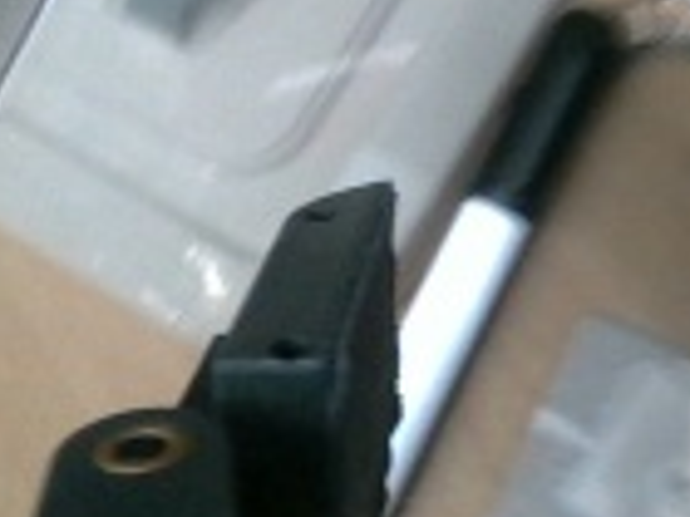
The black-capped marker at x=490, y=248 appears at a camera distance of 0.219 meters.
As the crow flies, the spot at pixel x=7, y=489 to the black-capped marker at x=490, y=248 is 0.129 meters.
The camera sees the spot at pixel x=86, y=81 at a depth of 0.272 meters.
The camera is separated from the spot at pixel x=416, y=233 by 0.234 meters.
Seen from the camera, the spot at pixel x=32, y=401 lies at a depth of 0.263 meters.
